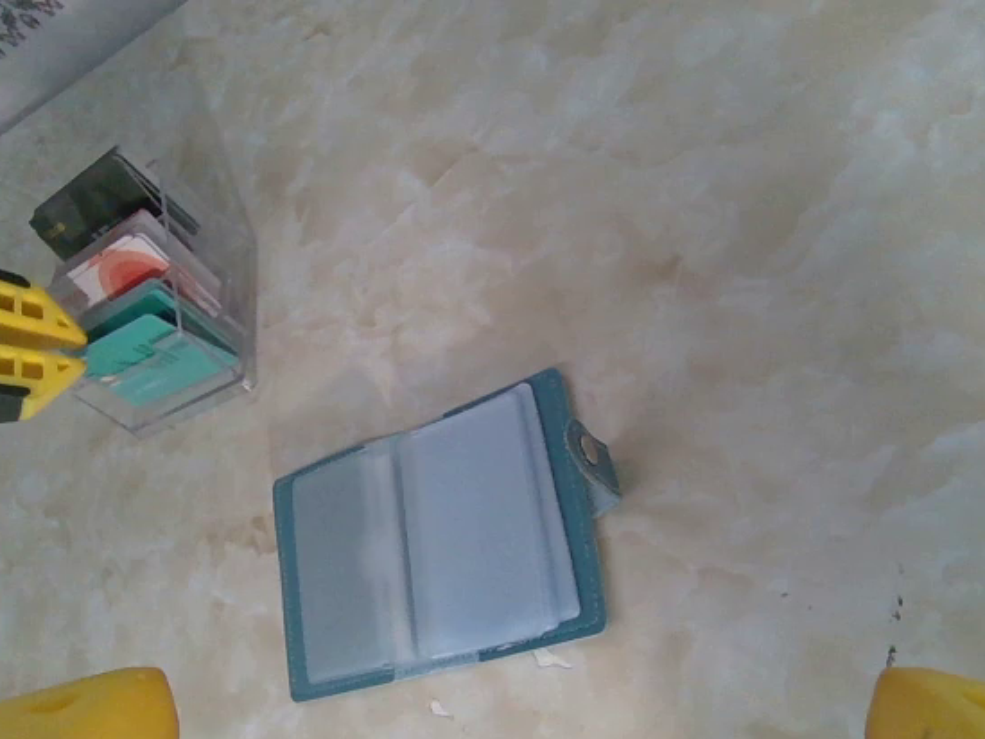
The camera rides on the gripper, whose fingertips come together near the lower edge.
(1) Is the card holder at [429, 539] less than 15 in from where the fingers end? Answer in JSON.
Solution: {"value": true}
